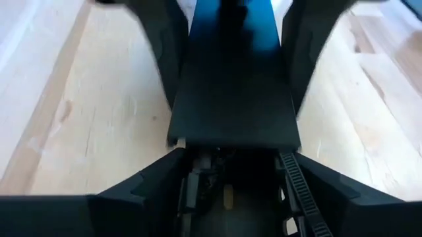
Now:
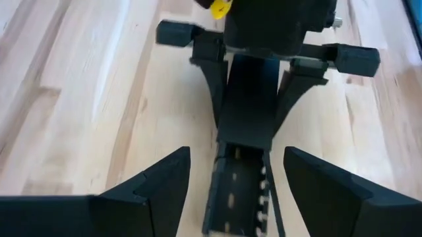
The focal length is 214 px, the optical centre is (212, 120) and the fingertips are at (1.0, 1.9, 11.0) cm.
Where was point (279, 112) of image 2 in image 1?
[295, 72]
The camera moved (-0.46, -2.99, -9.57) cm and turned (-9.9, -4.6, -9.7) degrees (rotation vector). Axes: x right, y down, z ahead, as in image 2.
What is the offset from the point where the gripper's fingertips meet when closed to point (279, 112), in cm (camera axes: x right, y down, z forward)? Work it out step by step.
In image 1: (295, 72)
Lens distortion: small
Corrected for the turn = (295, 72) rotated by (9.9, 4.6, 9.7) degrees = (331, 47)
Shift in y = 47 - 112 = -65 px
Pixels from centre = 47 - 120 = -73 px
Depth = (focal length × move down - pixels from centre × move ahead) / shift = (214 × (-2.99) - (-73) × (-9.57)) / (-65) = (-639.86 - 698.61) / (-65) = -1338.47 / (-65) = 20.6 cm
Right of the camera = (x - centre x) × depth / focal length = (279 - 212) × 20.6 / 214 = 6.4 cm
Down from the camera = (y - centre y) × depth / focal length = (112 - 120) × 20.6 / 214 = -0.8 cm
From the fingertips = (right, down, depth) - fingertips = (6.4, -0.8, 20.6) - (1.0, 1.9, 11.0) = (5.4, -2.7, 9.6) cm
Between the fingers? no
